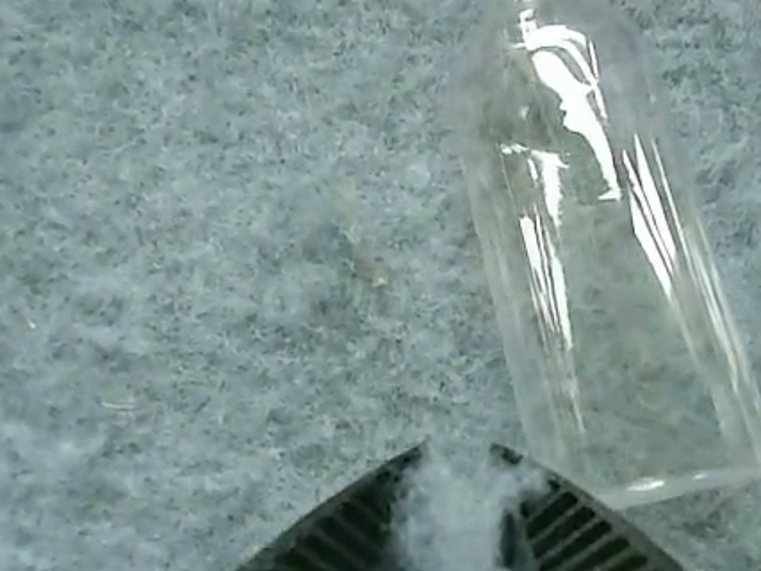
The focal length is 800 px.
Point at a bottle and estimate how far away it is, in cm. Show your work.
Position in the image: (628, 361)
Edges: (481, 248), (691, 191)
Apparent span = sqrt((691 - 481)^2 + (248 - 191)^2) = 218 px
Real span ≈ 4.8 cm
Distance from the camera = focal length * real span / apparent span = 800 * 4.8 / 218 = 17.6 cm
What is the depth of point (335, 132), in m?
0.181
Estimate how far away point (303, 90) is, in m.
0.183
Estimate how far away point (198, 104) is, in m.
0.182
